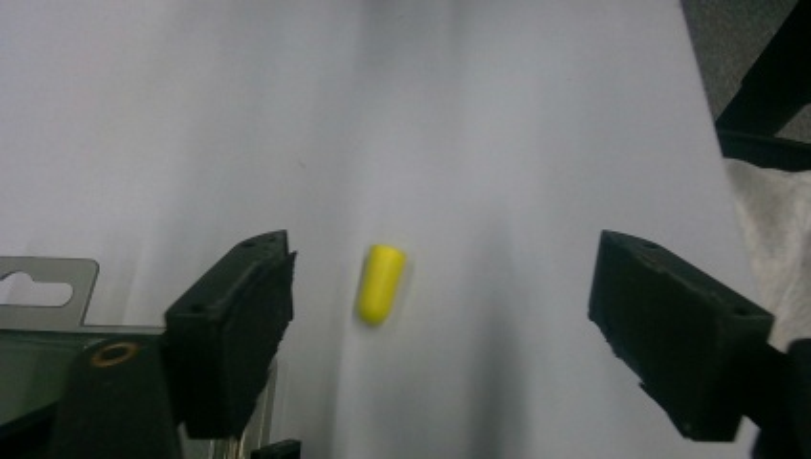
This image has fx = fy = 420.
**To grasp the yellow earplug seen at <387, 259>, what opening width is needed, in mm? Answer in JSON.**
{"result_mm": 11}

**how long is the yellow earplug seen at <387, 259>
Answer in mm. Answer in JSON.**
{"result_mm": 24}

